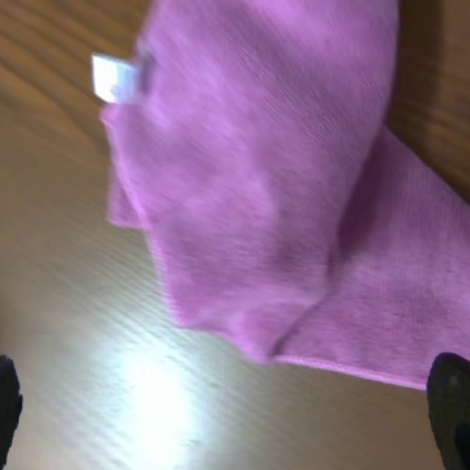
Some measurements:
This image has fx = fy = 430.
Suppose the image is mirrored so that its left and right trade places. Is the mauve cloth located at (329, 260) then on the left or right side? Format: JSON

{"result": "left"}

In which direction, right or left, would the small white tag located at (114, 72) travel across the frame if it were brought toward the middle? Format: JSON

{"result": "right"}

